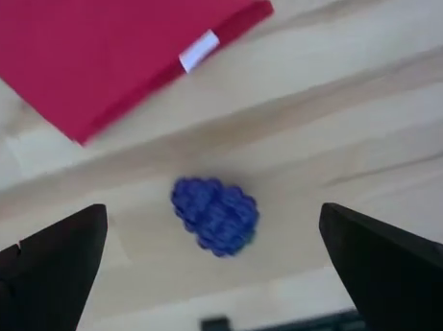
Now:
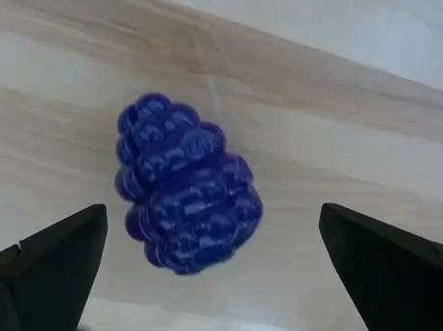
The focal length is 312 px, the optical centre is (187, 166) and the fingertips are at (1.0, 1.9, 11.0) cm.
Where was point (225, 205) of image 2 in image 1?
[231, 214]
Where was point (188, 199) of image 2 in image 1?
[212, 220]
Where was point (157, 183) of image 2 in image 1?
[196, 220]
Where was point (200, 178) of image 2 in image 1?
[213, 209]
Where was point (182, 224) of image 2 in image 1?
[215, 232]
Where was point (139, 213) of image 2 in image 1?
[197, 236]
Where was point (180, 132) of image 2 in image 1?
[196, 192]
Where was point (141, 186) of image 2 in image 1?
[191, 224]
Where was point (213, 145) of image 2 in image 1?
[214, 190]
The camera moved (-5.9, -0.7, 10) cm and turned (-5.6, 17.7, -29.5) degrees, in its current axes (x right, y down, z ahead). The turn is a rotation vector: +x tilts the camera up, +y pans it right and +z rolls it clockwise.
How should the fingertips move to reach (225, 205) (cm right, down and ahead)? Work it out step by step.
Match in image 1: (231, 214)
Lens distortion: small
Corrected for the turn = (231, 214) rotated by (5.6, -17.7, 29.5) degrees = (116, 176)
Shift in x = 116 - 225 = -109 px
Pixels from centre = 116 - 187 = -71 px
Depth = (focal length × move right - pixels from centre × move ahead) / shift = (312 × (-5.9) - (-71) × 10) / (-109) = (-1840.8 - (-710)) / (-109) = -1130.8 / (-109) = 10.4 cm
Right of the camera = (x - centre x) × depth / focal length = (225 - 187) × 10.4 / 312 = 1.3 cm
Down from the camera = (y - centre y) × depth / focal length = (205 - 166) × 10.4 / 312 = 1.3 cm
From the fingertips = (right, down, depth) - fingertips = (1.3, 1.3, 10.4) - (1.0, 1.9, 11.0) = (0.3, -0.6, -0.6) cm
Between the fingers? yes
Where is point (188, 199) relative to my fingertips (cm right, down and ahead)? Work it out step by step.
Match in image 1: (212, 220)
Lens distortion: small
Corrected for the turn = (212, 220) rotated by (5.6, -17.7, 29.5) degrees = (96, 172)
Shift in x = 96 - 188 = -92 px
Pixels from centre = 96 - 187 = -91 px
Depth = (focal length × move right - pixels from centre × move ahead) / shift = (312 × (-5.9) - (-91) × 10) / (-92) = (-1840.8 - (-910)) / (-92) = -930.8 / (-92) = 10.1 cm
Right of the camera = (x - centre x) × depth / focal length = (188 - 187) × 10.1 / 312 = 0.0 cm
Down from the camera = (y - centre y) × depth / focal length = (199 - 166) × 10.1 / 312 = 1.1 cm
From the fingertips = (right, down, depth) - fingertips = (0.0, 1.1, 10.1) - (1.0, 1.9, 11.0) = (-1.0, -0.8, -0.9) cm
Between the fingers? maybe
